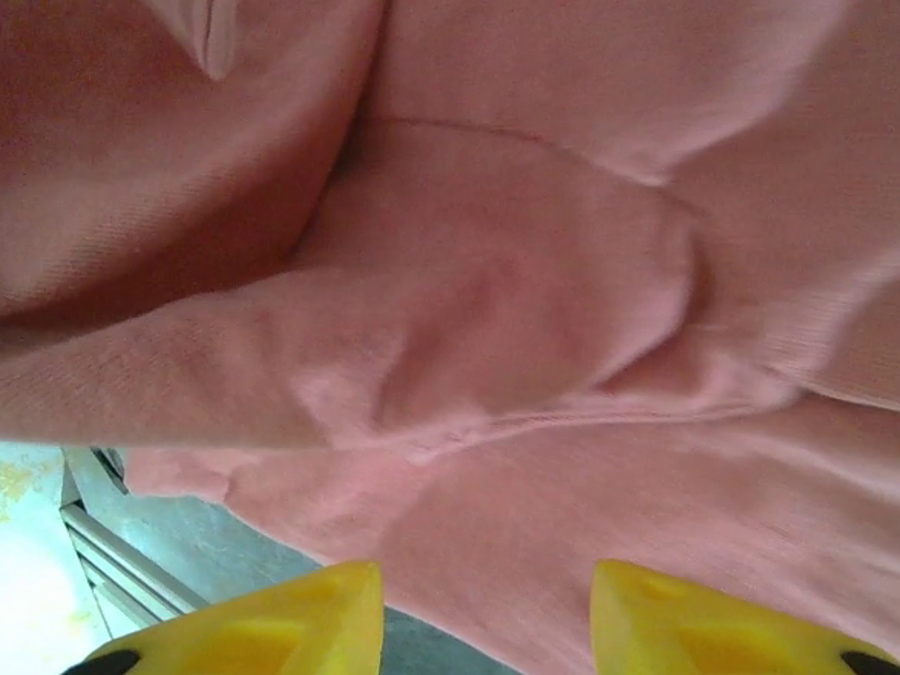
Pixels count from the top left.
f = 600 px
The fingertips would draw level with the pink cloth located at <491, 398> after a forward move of 1.7 centimeters.
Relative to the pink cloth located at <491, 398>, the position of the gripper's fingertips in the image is lower.
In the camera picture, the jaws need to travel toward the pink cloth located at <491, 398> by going up.
